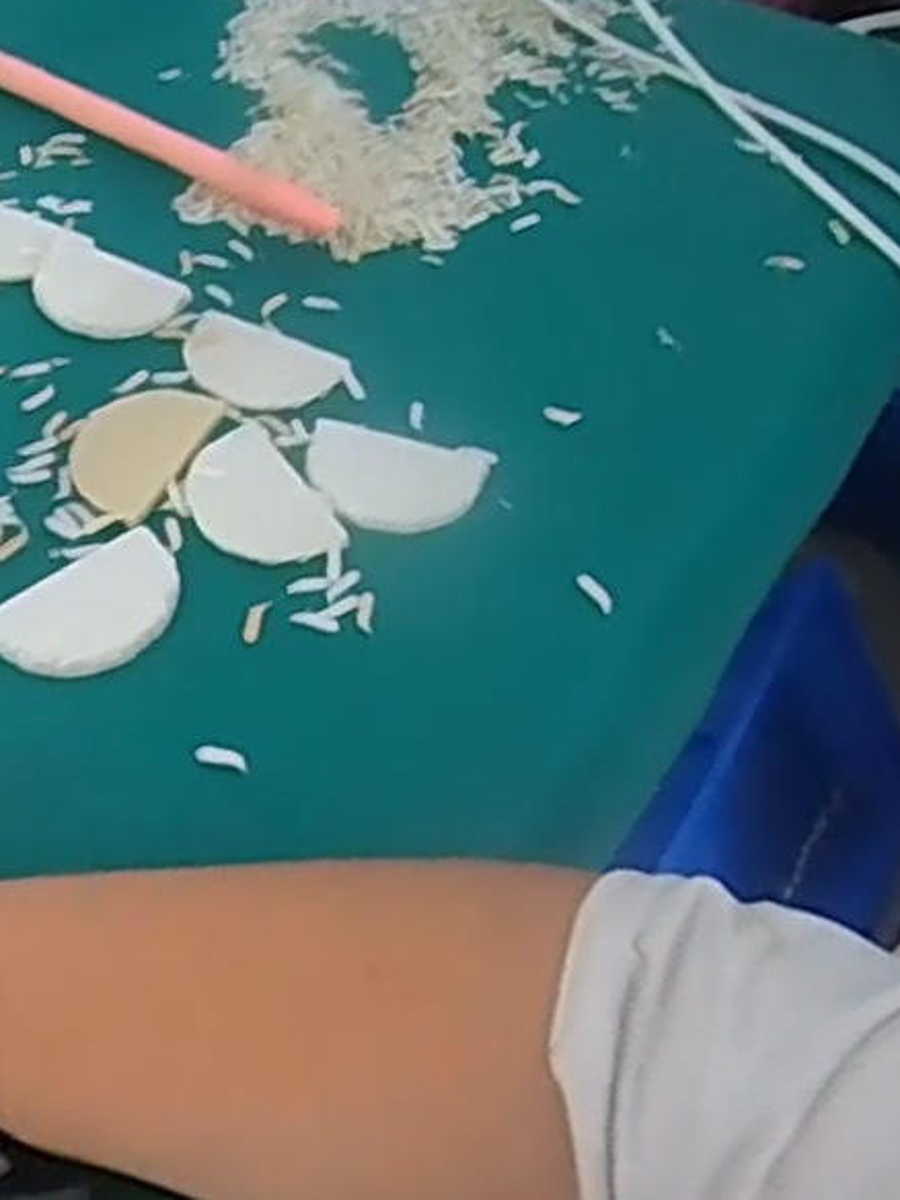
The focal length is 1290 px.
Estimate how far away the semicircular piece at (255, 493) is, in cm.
48.4
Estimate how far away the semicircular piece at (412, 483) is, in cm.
49.0
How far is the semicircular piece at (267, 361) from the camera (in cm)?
53.6
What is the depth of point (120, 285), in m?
0.566
